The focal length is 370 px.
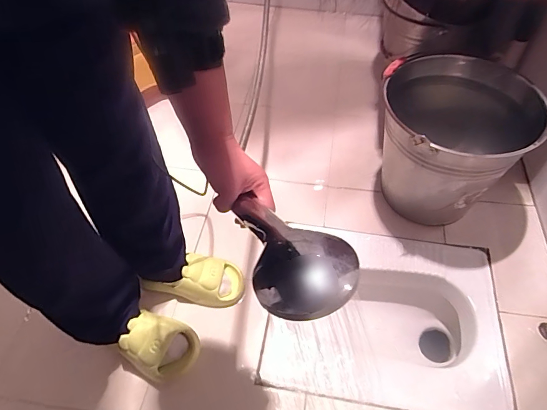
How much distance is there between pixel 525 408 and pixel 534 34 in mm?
979

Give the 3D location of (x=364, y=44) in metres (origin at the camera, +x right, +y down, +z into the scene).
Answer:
(0.378, -0.665, 1.495)

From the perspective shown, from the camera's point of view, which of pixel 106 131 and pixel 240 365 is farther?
pixel 240 365

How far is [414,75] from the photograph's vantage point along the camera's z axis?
2.870 feet

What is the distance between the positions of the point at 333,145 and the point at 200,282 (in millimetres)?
593

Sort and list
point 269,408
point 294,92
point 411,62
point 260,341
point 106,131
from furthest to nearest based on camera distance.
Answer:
point 294,92, point 411,62, point 260,341, point 269,408, point 106,131

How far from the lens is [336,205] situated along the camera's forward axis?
1.014 metres

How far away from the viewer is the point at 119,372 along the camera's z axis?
0.757m

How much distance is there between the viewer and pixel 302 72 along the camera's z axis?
4.604 feet

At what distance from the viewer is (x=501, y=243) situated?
929mm

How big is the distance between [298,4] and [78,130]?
4.748 ft

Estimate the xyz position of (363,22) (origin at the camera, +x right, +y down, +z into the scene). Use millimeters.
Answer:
(390, -790, 1564)

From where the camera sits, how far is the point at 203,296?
0.821m

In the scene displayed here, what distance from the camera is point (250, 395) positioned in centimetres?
72.2

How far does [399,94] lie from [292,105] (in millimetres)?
452

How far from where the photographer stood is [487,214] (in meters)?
0.995

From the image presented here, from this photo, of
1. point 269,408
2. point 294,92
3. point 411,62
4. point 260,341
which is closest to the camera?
point 269,408

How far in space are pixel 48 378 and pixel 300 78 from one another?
116.8 cm

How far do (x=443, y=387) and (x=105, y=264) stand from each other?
667 millimetres

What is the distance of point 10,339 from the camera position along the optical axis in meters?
0.804

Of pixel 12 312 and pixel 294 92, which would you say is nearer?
pixel 12 312

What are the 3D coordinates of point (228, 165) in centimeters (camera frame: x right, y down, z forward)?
(-4.7, -4.3, 39.1)
